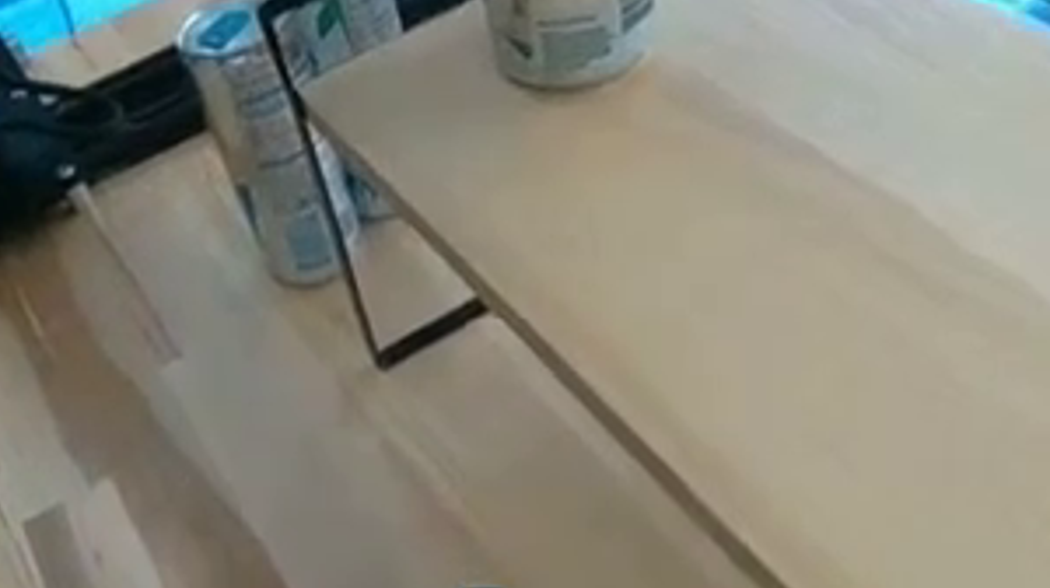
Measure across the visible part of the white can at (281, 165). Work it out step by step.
True size ~ 13.9 cm
Edge pixels: (215, 0), (328, 279)
Size in the image = sqrt((328 - 215)**2 + (279 - 0)**2) = 301 px
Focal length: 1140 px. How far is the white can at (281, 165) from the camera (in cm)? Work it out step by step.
Depth = focal length * true size / size in the image = 1140 * 13.9 / 301 = 52.6 cm
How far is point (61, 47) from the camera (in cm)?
79.2
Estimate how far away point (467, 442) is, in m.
0.49
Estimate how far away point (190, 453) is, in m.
0.52
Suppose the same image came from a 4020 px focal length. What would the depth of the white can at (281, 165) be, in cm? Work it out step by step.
Depth = focal length * true size / size in the image = 4020 * 13.9 / 301 = 185.6 cm
